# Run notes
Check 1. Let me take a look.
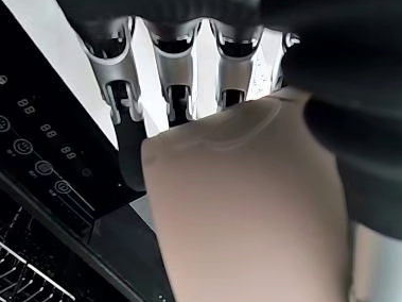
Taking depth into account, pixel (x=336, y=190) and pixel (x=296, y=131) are 21 millimeters apart.
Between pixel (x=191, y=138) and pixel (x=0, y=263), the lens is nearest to pixel (x=191, y=138).
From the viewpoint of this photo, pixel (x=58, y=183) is 336 millimeters away.
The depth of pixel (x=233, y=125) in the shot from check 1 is 106 millimeters.
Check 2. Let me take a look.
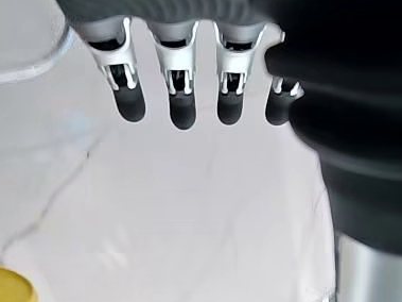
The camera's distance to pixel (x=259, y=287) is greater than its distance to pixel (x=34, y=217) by 342 millimeters.
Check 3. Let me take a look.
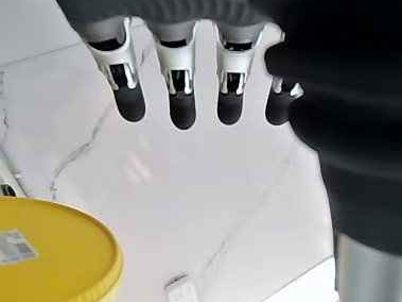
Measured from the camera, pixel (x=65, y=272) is 260 millimeters away.
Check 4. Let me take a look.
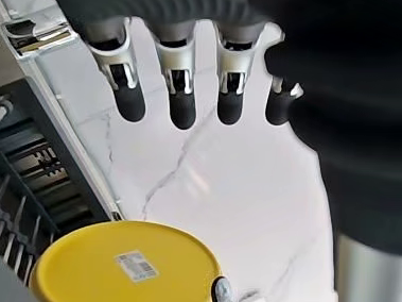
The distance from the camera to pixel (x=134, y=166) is 645 millimeters.
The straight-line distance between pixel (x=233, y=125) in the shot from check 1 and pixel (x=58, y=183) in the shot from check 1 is 277 millimeters.
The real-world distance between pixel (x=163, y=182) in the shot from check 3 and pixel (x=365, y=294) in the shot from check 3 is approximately 644 millimeters.
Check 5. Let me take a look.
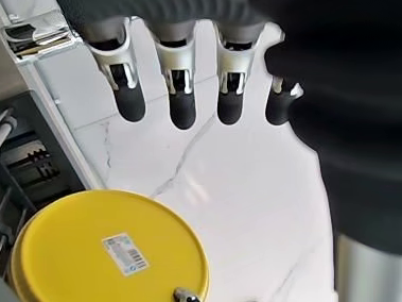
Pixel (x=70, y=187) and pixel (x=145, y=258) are 168 millimeters apart.
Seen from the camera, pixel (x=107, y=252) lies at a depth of 331 millimeters.
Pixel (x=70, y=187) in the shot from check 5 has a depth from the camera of 449 millimeters.
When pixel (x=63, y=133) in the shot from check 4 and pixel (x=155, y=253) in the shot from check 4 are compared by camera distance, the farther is pixel (x=63, y=133) in the shot from check 4.
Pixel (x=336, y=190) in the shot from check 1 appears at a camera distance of 89 millimeters.
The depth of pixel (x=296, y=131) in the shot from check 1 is 96 millimeters.
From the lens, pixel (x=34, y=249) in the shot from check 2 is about 722 millimeters away.
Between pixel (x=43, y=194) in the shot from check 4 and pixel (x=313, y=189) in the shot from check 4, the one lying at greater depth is pixel (x=313, y=189) in the shot from check 4.
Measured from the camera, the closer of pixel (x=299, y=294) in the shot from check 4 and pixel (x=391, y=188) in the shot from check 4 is pixel (x=391, y=188) in the shot from check 4.
